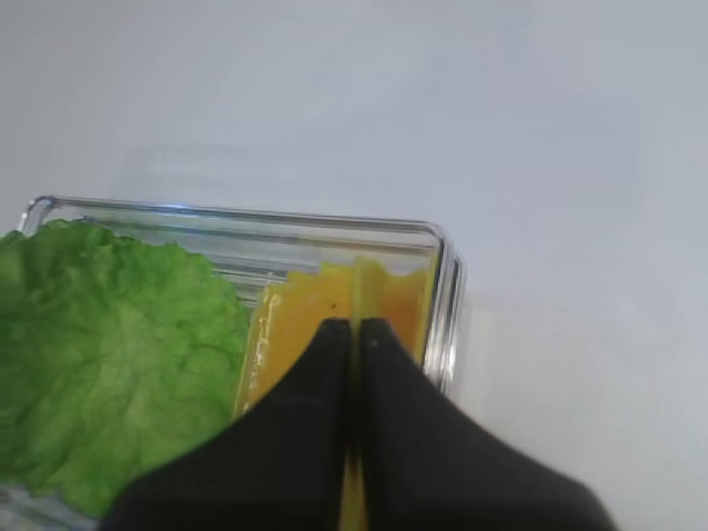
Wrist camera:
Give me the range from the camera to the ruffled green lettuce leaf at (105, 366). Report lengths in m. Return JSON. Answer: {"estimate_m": 0.244}
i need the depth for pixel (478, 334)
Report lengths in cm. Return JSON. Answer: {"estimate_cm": 22.4}
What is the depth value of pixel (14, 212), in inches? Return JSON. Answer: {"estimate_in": 13.8}
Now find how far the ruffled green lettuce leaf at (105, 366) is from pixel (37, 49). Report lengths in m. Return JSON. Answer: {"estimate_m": 0.278}
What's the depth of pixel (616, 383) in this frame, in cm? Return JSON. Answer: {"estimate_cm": 20.2}
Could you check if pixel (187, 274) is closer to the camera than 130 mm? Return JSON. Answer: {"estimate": false}
